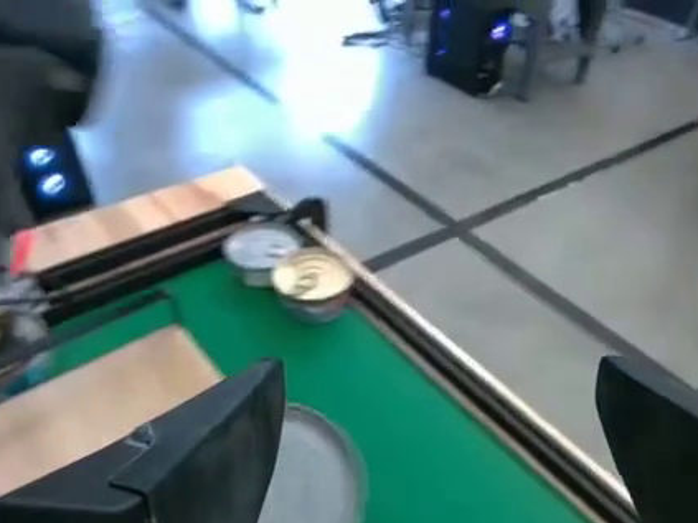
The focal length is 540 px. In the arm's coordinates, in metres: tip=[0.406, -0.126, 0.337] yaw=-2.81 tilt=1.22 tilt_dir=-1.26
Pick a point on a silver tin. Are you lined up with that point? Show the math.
Silver tin: at (315, 492)
Where the gripper would land if it went straight down: below the picture
Error right in the picture ~ -0.043 m
Error up in the picture ~ 0.054 m
Picture right, in the arm's axes = (cos(yaw), sin(yaw)) = (cos(-2.81), sin(-2.81)) = (-0.946, -0.326)
Picture up, in the arm's axes = (-sin(yaw), cos(yaw)) = (0.326, -0.946)
Move = error right * picture right + error up * picture up = -0.043 * (-0.946, -0.326) + 0.054 * (0.326, -0.946) = (0.058, -0.037) m
Goal = tip + move = (0.406, -0.126) + (0.058, -0.037) = (0.464, -0.163) m
Distance to move = sqrt(0.058**2 + (-0.037)**2) = 0.069 m
Lined up (within 0.02 m)? 0.069 >= 0.02, so no
